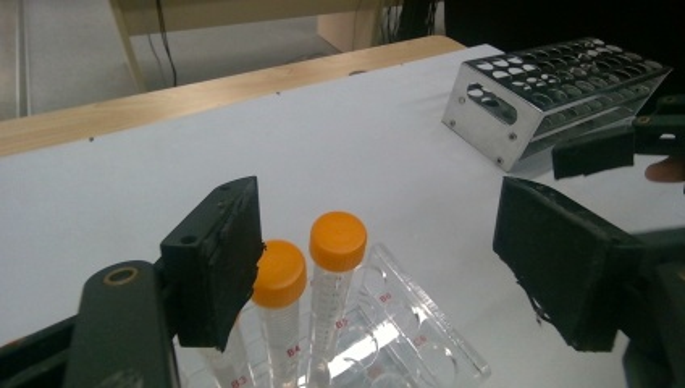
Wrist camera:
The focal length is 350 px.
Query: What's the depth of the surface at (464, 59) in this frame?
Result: 55.5 cm from the camera.
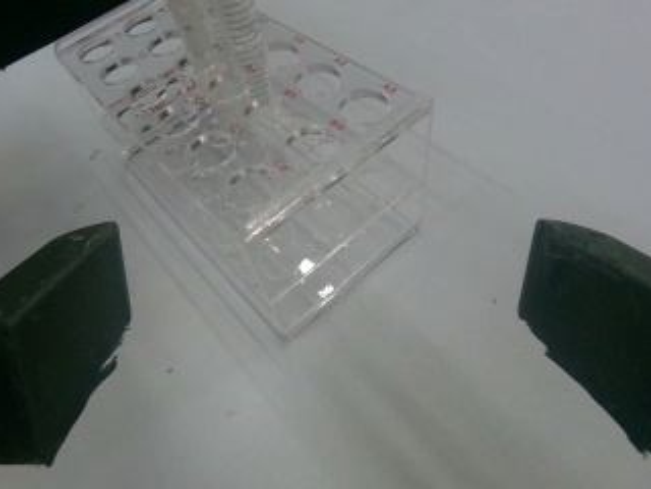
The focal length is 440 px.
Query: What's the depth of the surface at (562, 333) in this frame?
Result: 8.5 cm from the camera.
